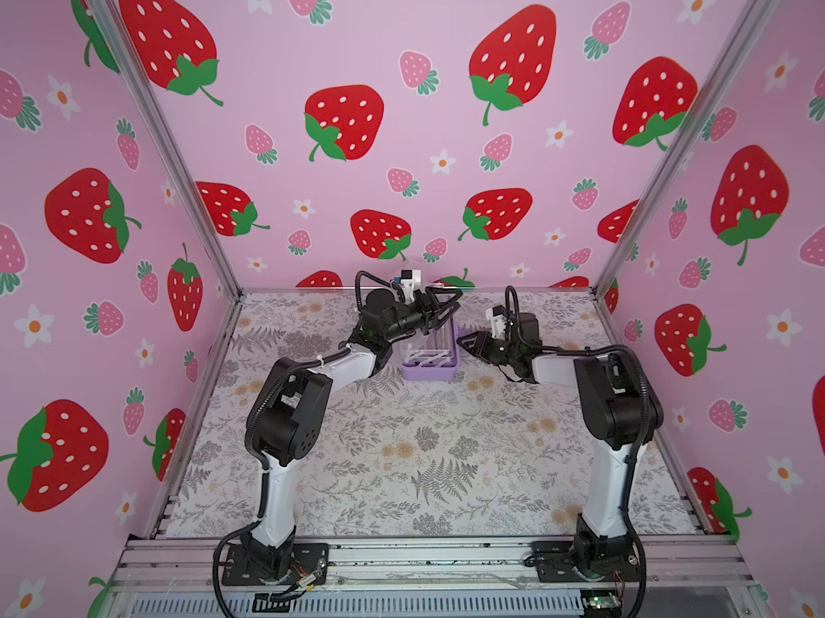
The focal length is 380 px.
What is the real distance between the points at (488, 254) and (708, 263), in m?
0.530
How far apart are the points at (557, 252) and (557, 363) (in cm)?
57.9
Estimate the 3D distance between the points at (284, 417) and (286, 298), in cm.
73.4
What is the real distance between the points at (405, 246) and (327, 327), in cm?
33.7
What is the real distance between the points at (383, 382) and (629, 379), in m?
0.588
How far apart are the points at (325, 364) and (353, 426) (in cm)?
38.4
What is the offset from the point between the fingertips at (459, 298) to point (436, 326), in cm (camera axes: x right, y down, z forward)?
-5.2, 6.2, -0.2
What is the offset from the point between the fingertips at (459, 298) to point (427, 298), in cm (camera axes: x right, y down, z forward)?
-7.5, 0.4, -6.6
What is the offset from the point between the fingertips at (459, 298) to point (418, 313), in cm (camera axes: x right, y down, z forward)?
-9.3, 3.4, -4.7
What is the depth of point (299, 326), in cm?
115.3
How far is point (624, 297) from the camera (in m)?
1.192
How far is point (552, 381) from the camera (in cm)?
75.5
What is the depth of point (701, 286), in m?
0.861
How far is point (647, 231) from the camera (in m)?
1.064
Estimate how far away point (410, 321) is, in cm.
80.6
